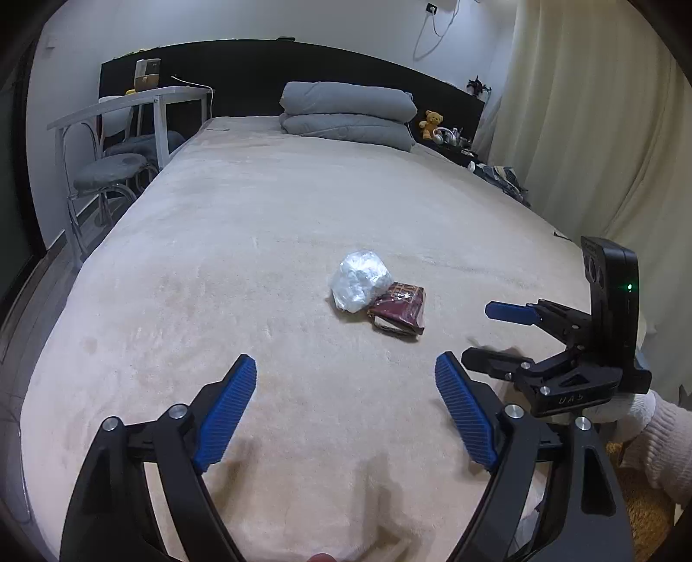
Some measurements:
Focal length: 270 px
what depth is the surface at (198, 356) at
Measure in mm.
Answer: About 190 mm.
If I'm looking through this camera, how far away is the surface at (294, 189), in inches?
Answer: The surface at (294, 189) sits about 18.9 in away.
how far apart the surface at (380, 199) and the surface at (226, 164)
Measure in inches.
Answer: Estimated: 15.2 in.
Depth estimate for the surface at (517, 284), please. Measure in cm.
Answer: It's roughly 39.7 cm from the lens.
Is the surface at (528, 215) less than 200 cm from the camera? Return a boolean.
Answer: true
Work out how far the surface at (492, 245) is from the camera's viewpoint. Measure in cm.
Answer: Its depth is about 48.5 cm.
